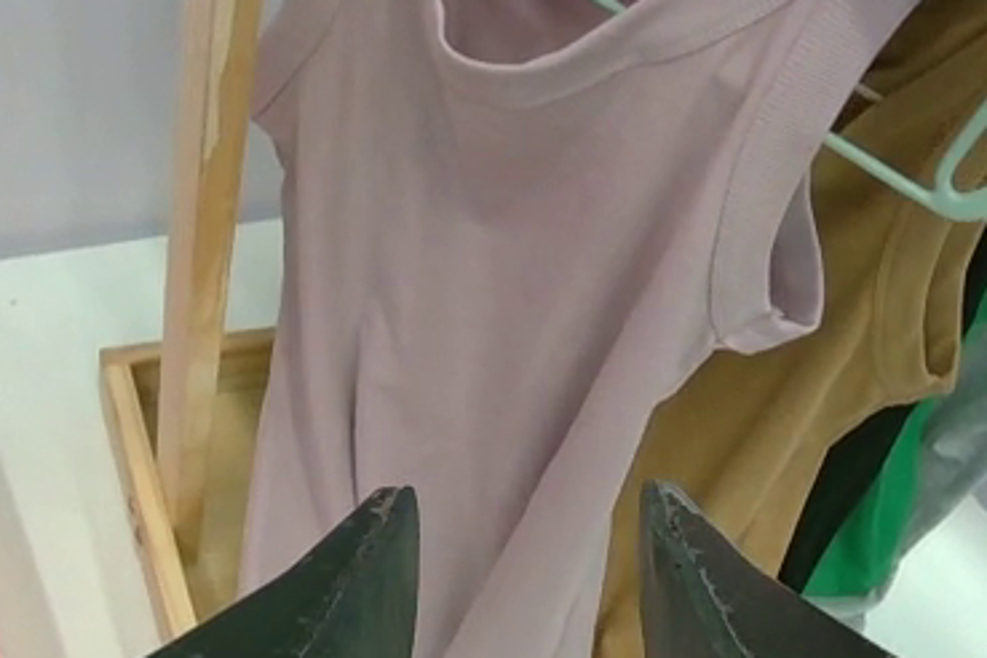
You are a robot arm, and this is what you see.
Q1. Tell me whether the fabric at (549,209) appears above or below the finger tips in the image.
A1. Above.

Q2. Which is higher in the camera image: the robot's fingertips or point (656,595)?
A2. The robot's fingertips.

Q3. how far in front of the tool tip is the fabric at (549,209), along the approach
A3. 24.2 centimeters.

